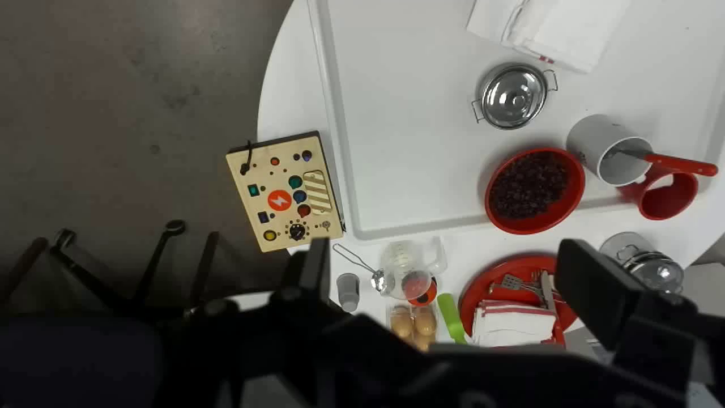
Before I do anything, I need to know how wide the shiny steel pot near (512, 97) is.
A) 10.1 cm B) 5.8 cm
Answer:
A)
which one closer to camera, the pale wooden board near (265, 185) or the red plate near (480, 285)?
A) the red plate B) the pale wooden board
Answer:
B)
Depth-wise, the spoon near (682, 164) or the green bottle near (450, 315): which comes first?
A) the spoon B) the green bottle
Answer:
A)
